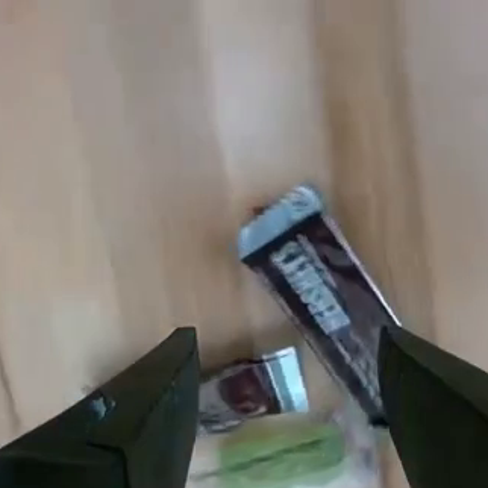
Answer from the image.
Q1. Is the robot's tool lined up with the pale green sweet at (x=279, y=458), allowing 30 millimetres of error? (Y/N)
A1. N

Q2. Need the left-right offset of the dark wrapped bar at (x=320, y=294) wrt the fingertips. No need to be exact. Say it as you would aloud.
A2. right: ten millimetres

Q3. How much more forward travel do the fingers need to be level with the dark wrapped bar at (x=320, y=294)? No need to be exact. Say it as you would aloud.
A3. forty-three millimetres

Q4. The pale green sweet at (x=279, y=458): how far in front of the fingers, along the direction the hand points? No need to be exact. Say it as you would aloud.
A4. thirty-eight millimetres

